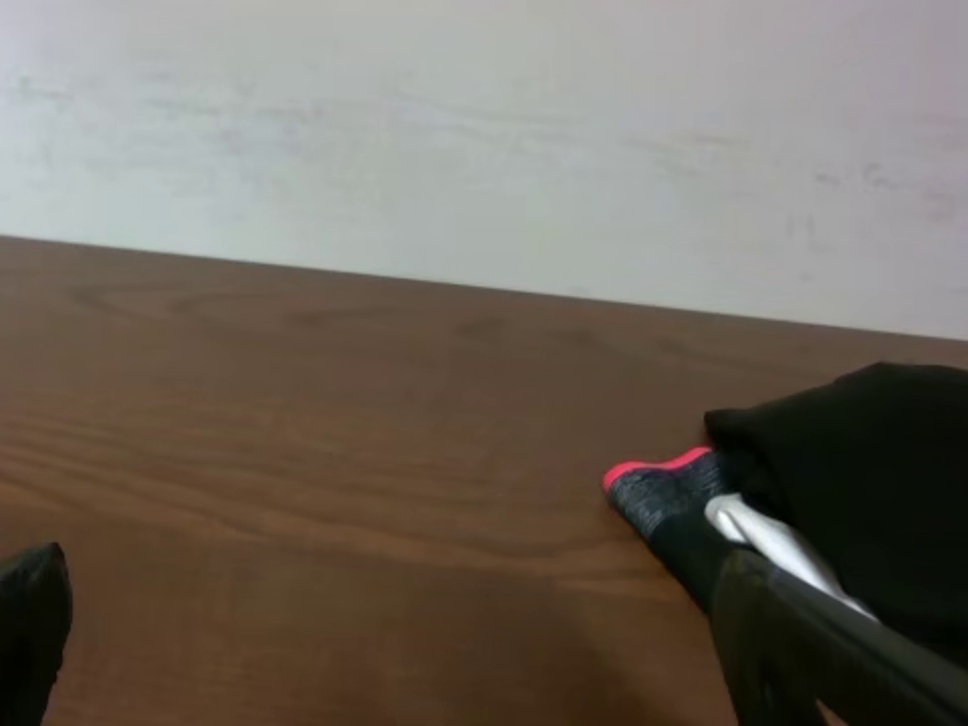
> Along the direction of approach, how far does the cloth at pixel column 888, row 460 lie ahead of the tips? Tell me briefly.
About 7.3 inches, forward only.
> In order to align with the cloth at pixel column 888, row 460, should the arm translate left or right? Tell me briefly.
From what I can see, right.
